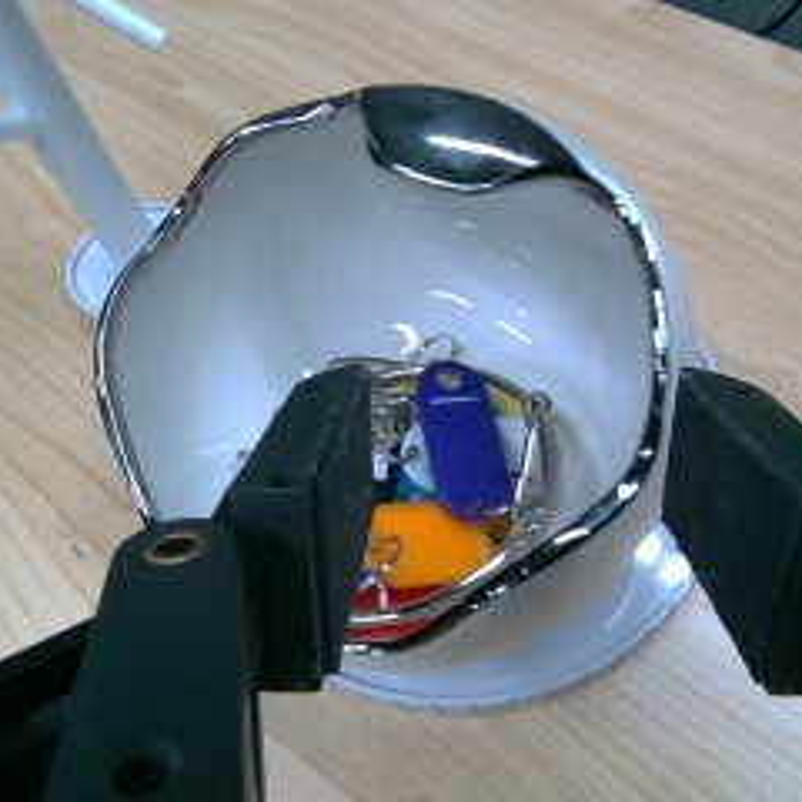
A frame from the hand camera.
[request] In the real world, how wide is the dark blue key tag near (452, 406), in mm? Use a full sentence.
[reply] The dark blue key tag near (452, 406) is approximately 20 millimetres in width.
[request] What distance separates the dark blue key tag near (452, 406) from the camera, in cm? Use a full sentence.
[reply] The dark blue key tag near (452, 406) sits 19.9 centimetres from the camera.
